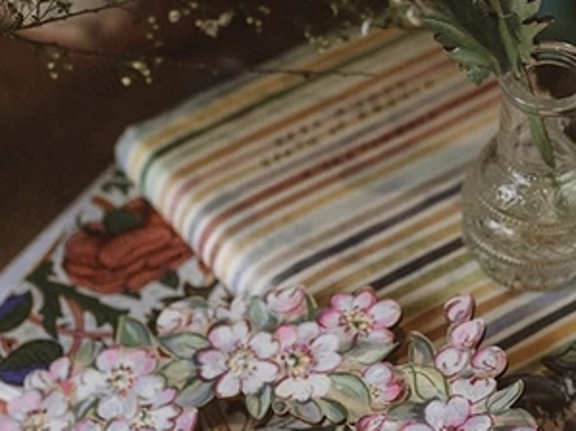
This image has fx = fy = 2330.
Input: distance from camera to the stack of book near (x=340, y=226)?
[A] 0.416 m [B] 0.194 m [C] 0.888 m
Output: C
Input: In this picture, how far from the camera is the striped book cover near (x=395, y=199)?
[A] 7.870 m [B] 3.817 m [C] 1.851 m [D] 0.898 m
Output: D
